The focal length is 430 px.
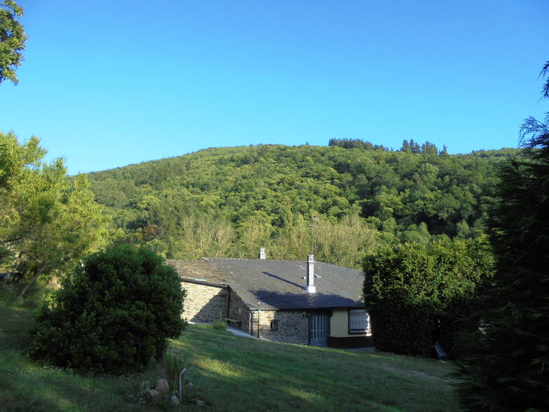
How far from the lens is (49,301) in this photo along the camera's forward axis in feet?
25.8

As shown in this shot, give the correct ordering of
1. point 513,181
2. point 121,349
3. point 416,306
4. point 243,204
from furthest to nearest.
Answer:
point 243,204 → point 416,306 → point 121,349 → point 513,181

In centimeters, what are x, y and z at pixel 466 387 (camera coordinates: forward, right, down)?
(569, 252, 238)

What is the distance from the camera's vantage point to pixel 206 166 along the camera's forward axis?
7731 centimetres

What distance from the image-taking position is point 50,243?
513 inches

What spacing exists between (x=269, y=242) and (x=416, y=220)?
655 inches

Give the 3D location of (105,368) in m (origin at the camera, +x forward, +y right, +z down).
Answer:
(7.27, -2.83, 2.73)

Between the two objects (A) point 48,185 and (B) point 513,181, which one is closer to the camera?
(B) point 513,181

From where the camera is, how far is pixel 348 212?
51.8 m

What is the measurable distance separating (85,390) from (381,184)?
173ft

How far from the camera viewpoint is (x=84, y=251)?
14.0 metres

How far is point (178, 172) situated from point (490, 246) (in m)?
69.7

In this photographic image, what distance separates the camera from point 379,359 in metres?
15.0

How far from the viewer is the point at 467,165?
54.8 metres

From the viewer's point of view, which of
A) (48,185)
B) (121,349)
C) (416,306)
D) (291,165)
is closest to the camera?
(121,349)

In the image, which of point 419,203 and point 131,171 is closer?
point 419,203

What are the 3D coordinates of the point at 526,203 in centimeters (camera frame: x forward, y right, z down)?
(541, 315, -3)

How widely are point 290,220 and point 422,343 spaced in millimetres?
30730

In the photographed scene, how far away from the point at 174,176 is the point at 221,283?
4898 cm

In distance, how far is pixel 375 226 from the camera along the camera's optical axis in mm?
48625

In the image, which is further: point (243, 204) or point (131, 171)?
point (131, 171)

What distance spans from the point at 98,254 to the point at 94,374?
211cm

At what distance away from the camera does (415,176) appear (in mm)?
54750
